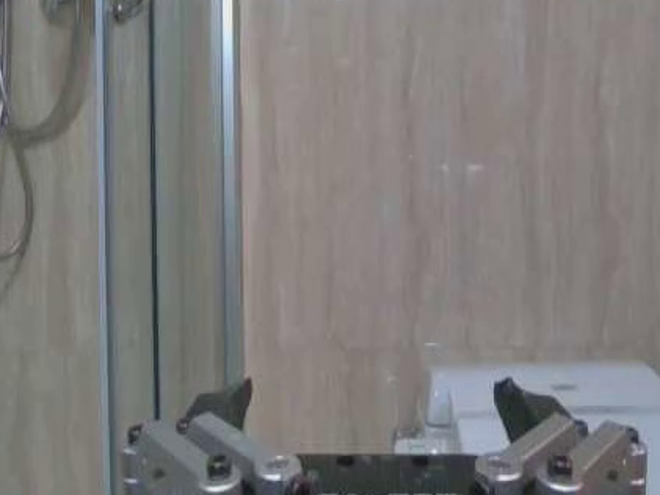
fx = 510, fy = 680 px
line length the surface at 637,24 to the surface at 494,328:
480 millimeters.
the surface at 494,328 depth from viewpoint:
909 millimeters.
depth of the surface at 637,24:
872 millimeters.
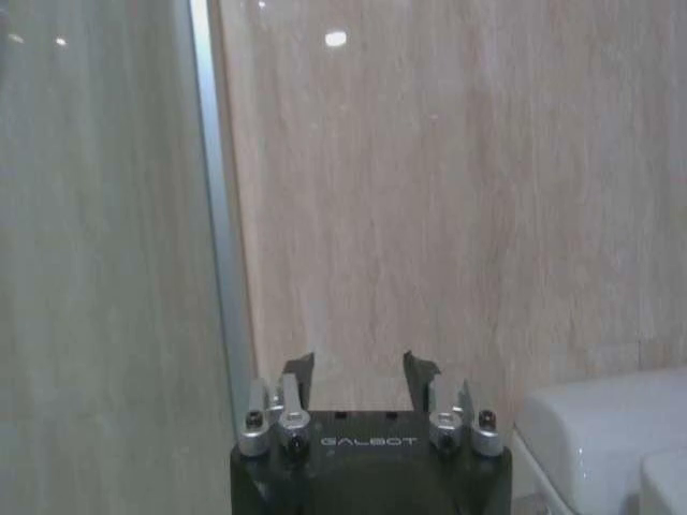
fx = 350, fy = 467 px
line length the surface at 45,217 to the back wall at 361,371:
492 millimeters.
the back wall at 361,371 depth from viewpoint:
496 millimeters.
depth of the surface at 81,405:
526 millimeters.
